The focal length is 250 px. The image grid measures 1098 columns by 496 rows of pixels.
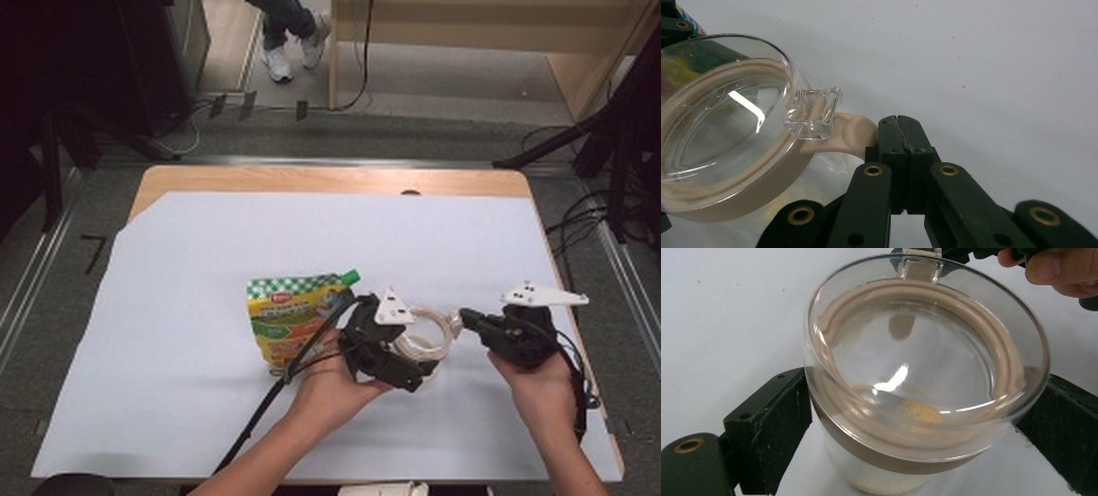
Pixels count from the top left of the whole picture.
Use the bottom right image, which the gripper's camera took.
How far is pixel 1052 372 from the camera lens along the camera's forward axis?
21.2 centimetres

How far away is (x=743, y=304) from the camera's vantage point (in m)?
0.217

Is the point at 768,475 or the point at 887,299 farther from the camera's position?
the point at 887,299

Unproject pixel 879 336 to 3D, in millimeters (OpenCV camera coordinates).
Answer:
(0, -13, 94)

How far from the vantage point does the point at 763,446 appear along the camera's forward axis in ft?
0.220

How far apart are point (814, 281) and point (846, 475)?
0.598ft

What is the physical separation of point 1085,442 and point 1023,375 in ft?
0.081

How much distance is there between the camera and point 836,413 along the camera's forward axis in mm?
70

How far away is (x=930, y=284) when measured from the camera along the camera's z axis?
0.093m

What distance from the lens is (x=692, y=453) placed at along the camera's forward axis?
6.0 cm

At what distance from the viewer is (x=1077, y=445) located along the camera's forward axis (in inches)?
2.69

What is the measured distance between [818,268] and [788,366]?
12.1 centimetres

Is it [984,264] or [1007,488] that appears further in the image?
[984,264]

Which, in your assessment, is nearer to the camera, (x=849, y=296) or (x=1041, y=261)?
(x=849, y=296)

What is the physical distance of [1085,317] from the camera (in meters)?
0.255

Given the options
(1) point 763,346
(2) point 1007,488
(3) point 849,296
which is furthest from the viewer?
(1) point 763,346

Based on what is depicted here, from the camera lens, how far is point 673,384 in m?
0.172

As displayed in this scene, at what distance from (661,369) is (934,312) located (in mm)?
194

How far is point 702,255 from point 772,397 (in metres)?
0.251

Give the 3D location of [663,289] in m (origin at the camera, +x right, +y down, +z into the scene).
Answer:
(-0.184, -0.070, 0.216)

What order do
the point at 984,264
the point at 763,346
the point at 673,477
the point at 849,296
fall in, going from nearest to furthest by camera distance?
the point at 673,477, the point at 849,296, the point at 763,346, the point at 984,264

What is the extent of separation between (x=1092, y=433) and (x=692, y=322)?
255 millimetres

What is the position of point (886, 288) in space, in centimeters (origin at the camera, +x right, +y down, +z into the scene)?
(0.3, -3.1, 9.0)
